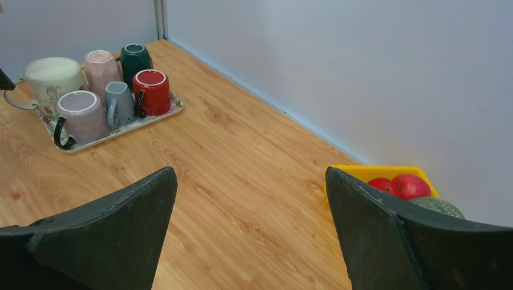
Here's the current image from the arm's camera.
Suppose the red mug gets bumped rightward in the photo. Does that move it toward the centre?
yes
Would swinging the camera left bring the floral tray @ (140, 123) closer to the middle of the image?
yes
